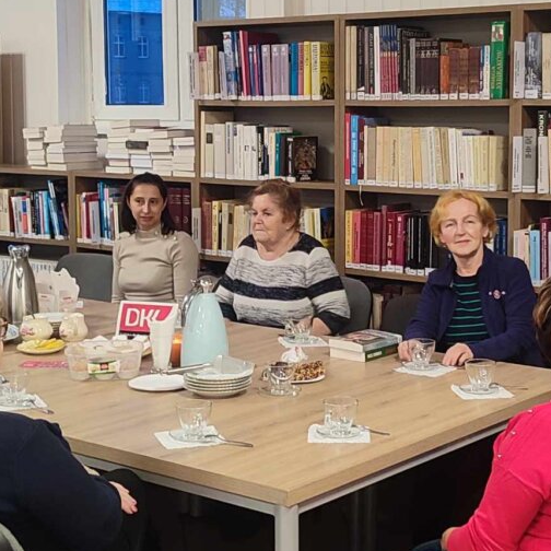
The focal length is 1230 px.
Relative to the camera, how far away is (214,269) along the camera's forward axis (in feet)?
18.9

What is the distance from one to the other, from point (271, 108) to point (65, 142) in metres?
1.15

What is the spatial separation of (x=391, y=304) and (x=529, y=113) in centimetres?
90

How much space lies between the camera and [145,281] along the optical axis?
15.9ft

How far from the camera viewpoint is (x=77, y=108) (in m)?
6.70

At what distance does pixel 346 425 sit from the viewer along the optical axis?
112 inches

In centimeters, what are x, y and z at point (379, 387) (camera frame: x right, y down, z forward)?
(28, 30, 329)

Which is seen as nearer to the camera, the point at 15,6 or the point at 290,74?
the point at 290,74

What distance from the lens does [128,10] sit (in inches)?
258

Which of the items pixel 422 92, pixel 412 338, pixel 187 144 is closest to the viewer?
pixel 412 338

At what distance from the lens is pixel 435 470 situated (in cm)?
414

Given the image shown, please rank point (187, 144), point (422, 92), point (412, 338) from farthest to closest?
point (187, 144) → point (422, 92) → point (412, 338)

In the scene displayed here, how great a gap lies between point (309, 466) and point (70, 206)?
12.4 ft

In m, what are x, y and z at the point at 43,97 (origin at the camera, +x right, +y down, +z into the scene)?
(-1.26, -0.97, 6.67)

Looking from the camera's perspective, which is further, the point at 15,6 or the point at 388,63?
the point at 15,6

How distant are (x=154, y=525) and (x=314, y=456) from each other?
165cm

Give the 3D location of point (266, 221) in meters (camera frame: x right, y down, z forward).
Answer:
(-0.03, -0.19, 4.38)

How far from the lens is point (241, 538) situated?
4307 millimetres

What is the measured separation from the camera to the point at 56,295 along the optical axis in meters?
4.32

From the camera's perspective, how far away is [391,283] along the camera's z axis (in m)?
5.17

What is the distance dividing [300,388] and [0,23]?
13.8 feet

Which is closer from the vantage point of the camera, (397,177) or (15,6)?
(397,177)

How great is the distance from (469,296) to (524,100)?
2.99 feet
